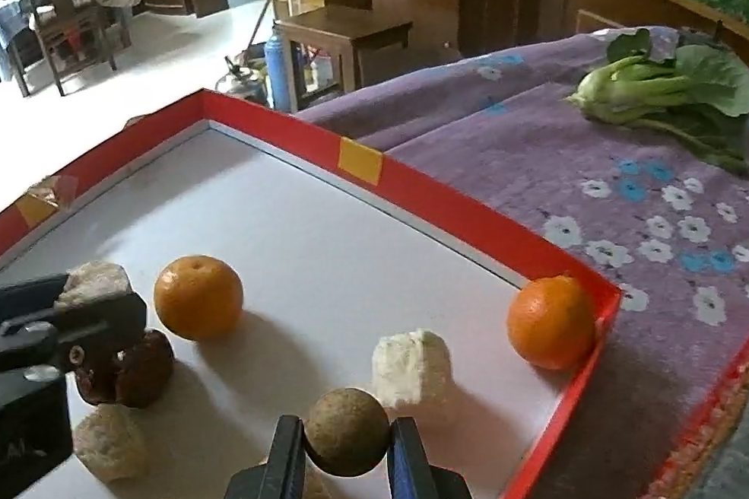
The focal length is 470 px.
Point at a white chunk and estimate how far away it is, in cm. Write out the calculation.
Pixel: (410, 367)
Edges: (372, 376), (451, 367)
Size in the image = sqrt((451 - 372)^2 + (376 - 367)^2) = 80 px
Real size ≈ 2.5 cm
Depth = focal length * real size / size in the image = 470 * 2.5 / 80 = 14.7 cm
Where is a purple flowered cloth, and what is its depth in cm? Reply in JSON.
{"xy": [660, 198], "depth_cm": 23.6}
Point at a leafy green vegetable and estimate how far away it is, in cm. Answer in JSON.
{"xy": [668, 93], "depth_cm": 27.0}
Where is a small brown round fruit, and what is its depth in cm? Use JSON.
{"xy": [347, 431], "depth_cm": 10.9}
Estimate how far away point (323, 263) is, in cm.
19.9
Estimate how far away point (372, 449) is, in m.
0.110
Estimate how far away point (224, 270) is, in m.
0.165
